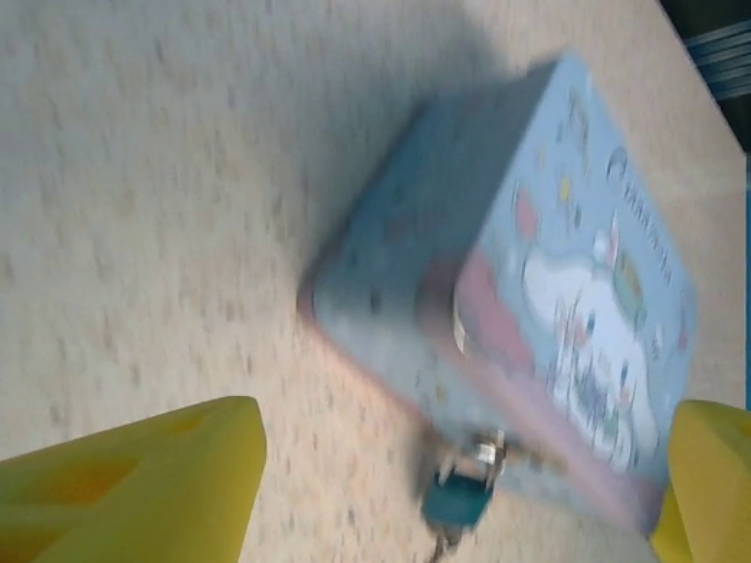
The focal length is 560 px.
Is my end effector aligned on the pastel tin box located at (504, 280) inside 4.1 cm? Yes.
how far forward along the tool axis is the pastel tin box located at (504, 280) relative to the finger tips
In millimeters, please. Roughly 75 mm.
